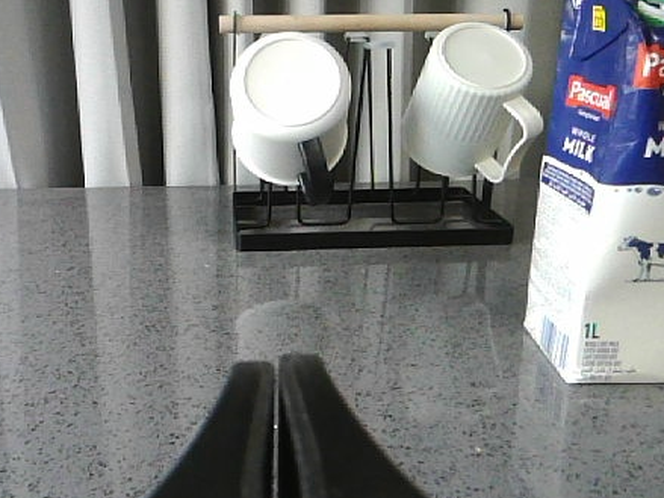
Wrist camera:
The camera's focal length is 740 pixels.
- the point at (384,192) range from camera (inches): 28
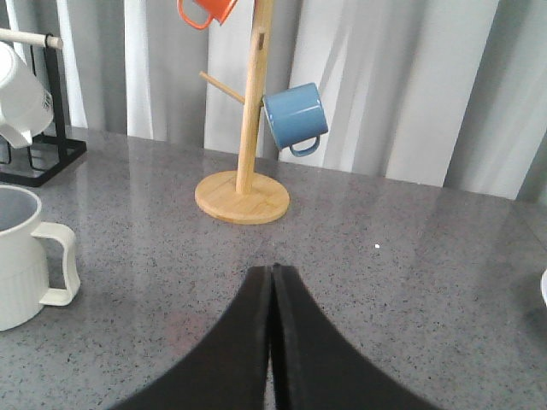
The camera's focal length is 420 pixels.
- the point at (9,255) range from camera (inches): 13
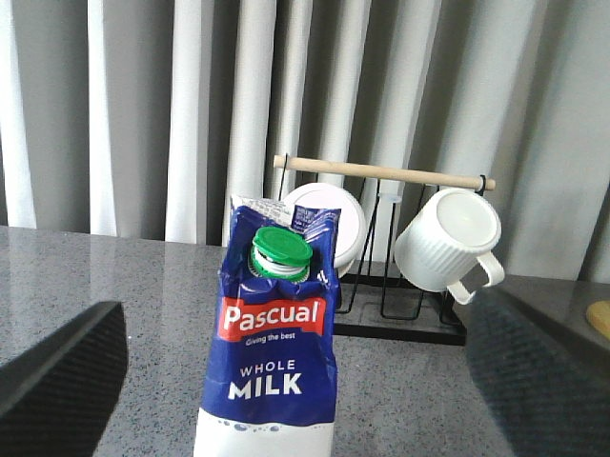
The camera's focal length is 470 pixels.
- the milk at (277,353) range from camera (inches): 9
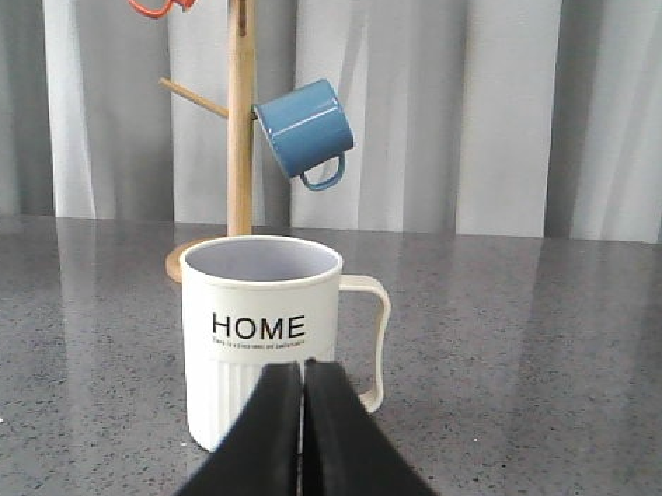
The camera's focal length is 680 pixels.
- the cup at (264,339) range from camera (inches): 12
